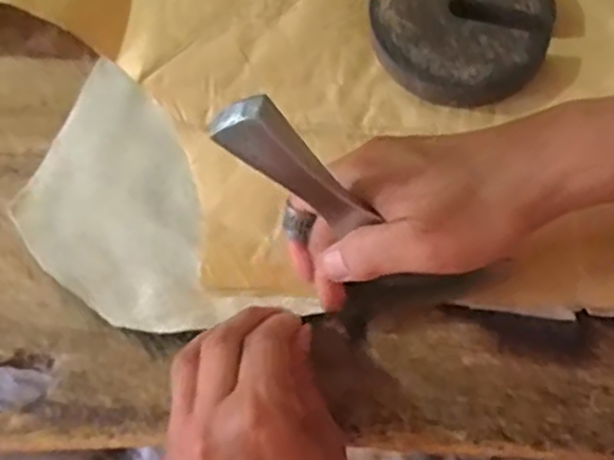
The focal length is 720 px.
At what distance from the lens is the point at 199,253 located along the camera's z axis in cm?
37.6

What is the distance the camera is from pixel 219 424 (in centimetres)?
28.9

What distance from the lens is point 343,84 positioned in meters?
0.39

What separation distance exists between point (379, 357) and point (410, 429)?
37 millimetres

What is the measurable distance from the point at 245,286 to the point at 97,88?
13.8 cm

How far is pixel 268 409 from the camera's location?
0.942 feet

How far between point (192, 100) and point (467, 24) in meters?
0.15

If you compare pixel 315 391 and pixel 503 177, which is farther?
pixel 315 391

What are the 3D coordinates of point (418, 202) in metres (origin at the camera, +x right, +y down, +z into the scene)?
(0.043, -0.011, 0.275)

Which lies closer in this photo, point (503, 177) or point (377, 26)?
point (503, 177)

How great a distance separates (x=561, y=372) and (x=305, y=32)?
226mm

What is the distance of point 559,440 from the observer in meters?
0.33

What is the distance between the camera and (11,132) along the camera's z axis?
16.26 inches

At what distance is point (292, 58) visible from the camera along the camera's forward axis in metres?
0.40

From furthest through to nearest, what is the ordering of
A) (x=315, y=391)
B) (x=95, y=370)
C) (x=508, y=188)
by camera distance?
(x=95, y=370), (x=315, y=391), (x=508, y=188)

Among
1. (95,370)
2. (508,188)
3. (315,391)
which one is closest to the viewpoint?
(508,188)

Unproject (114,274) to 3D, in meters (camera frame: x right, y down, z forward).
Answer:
(-0.093, 0.022, 0.374)

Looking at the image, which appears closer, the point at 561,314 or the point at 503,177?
the point at 503,177

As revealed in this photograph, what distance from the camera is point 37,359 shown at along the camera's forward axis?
0.37 metres

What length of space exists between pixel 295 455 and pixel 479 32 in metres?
0.23

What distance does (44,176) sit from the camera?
0.40 meters

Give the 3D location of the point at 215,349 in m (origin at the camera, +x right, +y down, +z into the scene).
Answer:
(-0.038, 0.051, 0.316)

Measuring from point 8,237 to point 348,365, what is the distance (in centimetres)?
18.6
